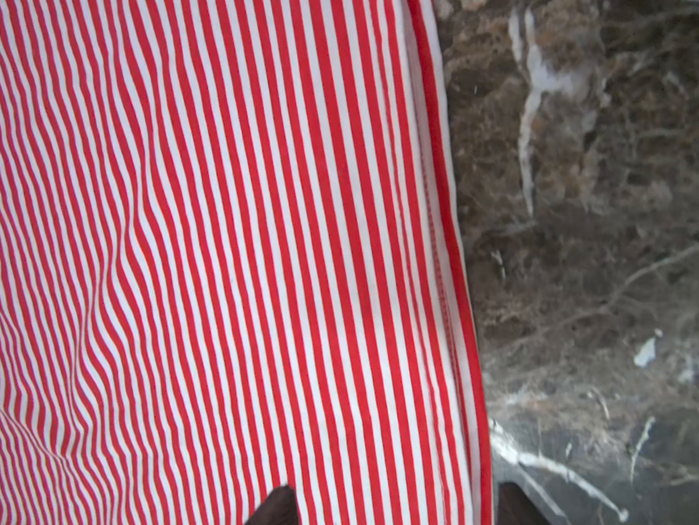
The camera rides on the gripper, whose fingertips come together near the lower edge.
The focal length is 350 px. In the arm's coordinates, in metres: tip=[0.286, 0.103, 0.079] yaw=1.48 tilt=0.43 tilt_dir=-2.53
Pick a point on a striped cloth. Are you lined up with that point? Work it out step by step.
Striped cloth: pixel (188, 329)
Spot straight below the gripper: (435, 399)
Gap right in the picture: about -0.138 m
Gap up in the picture: about 0.024 m
Picture right, in the arm's axes = (cos(yaw), sin(yaw)) = (cos(1.48), sin(1.48)) = (0.091, 0.996)
Picture up, in the arm's axes = (-sin(yaw), cos(yaw)) = (-0.996, 0.091)
Move = gap right * picture right + gap up * picture up = -0.138 * (0.091, 0.996) + 0.024 * (-0.996, 0.091) = (-0.036, -0.135) m
Goal = tip + move = (0.286, 0.103) + (-0.036, -0.135) = (0.250, -0.032) m
Length of the move = sqrt((-0.036)^2 + (-0.135)^2) = 0.140 m
Lined up (within 0.02 m)? 0.140 >= 0.02, so no
